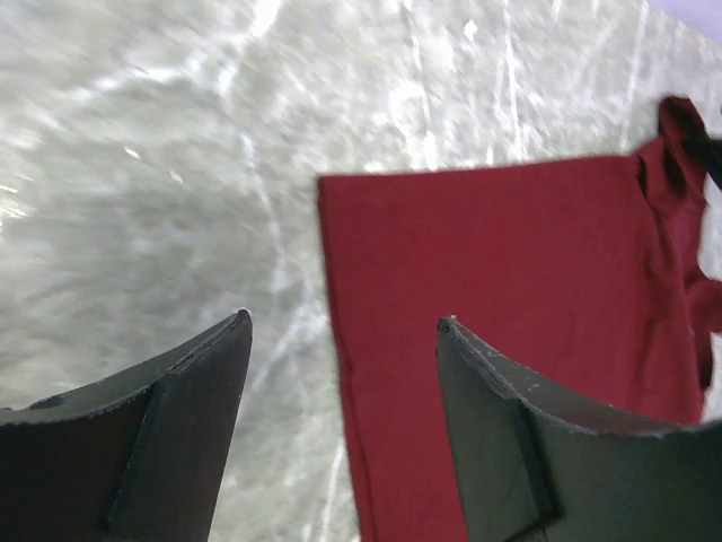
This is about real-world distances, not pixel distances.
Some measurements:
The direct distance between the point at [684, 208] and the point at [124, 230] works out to 60 cm.
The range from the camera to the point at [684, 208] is 53 cm.
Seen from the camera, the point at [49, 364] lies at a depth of 19 cm.
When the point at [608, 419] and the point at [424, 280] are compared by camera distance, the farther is the point at [424, 280].
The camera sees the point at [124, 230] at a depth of 20 cm.
